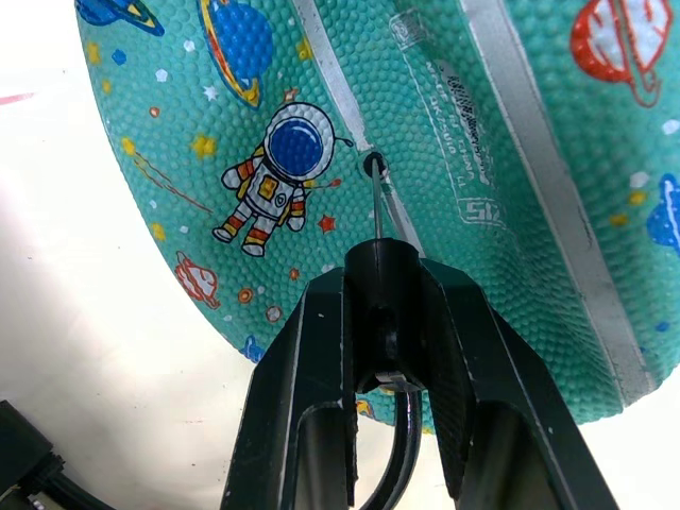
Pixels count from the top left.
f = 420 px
Which of these two is further from the camera: the point at (54, 245), the point at (174, 210)? Answer: My answer is the point at (54, 245).
I want to know how far the point at (162, 204) is from the camera. Round it. Answer: The depth is 10 cm.
So which is further, the point at (57, 222) or the point at (523, 393)? Answer: The point at (57, 222) lies farther out.
Could you tell me how far apart the point at (29, 202) and the point at (174, 210) really are? Round it. Answer: They're about 9 cm apart.
Give the depth of the point at (29, 202) relative to the camera. Round it. Answer: Somewhere near 15 cm.
